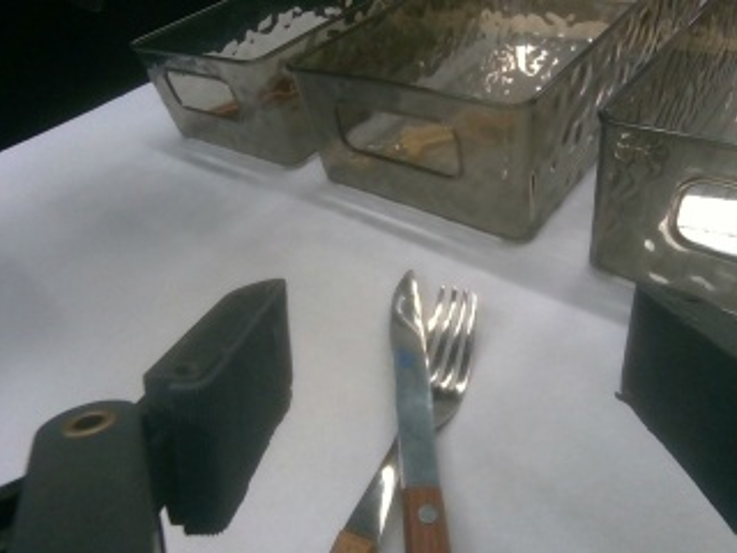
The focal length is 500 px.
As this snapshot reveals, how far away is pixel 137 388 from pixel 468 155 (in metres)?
0.189

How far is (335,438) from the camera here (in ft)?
0.650

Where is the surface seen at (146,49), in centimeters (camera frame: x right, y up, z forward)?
(-16.3, 16.7, 38.2)

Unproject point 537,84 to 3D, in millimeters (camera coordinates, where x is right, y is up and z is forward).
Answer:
(128, 145, 367)

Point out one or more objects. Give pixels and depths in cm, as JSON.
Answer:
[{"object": "fork tines", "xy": [452, 330], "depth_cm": 21.9}, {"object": "knife", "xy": [413, 381], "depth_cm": 19.9}]

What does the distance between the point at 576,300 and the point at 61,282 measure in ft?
0.966

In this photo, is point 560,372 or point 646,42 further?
point 646,42

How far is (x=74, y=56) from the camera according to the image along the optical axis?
59.5cm

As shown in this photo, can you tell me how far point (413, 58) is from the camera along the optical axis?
36.5 centimetres

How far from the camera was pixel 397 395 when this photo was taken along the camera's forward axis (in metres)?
0.195

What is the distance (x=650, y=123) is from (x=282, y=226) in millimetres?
208

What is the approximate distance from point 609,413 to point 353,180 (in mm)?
201

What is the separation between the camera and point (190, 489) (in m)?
0.068

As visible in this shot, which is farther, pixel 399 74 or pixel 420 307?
pixel 399 74

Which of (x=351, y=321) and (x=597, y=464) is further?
(x=351, y=321)

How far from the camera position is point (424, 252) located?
264mm

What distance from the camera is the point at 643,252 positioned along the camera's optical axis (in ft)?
0.659

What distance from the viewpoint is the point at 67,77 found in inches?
23.42
